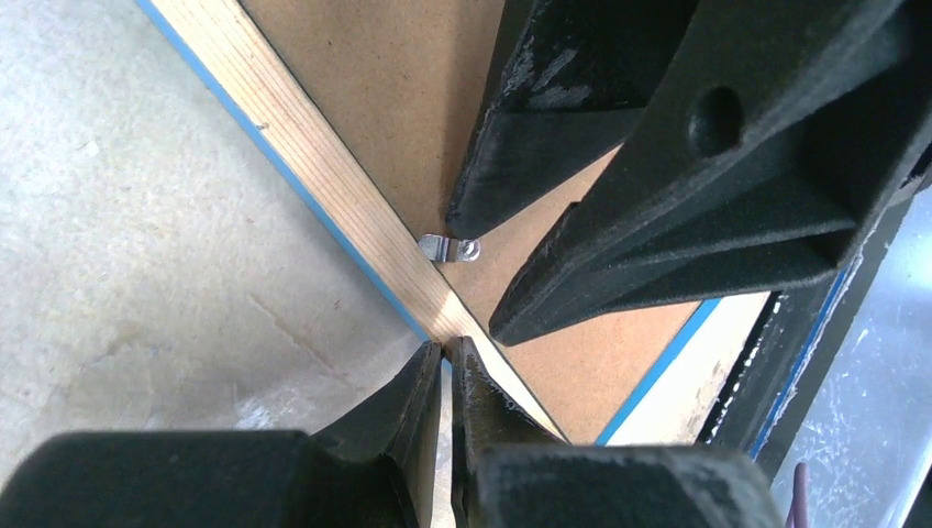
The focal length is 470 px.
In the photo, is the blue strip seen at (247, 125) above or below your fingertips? above
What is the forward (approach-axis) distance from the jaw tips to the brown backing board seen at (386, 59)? roughly 0.04 metres
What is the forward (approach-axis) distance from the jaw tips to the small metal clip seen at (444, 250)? roughly 0.02 metres
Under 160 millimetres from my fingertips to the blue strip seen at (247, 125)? yes
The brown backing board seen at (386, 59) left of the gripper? yes
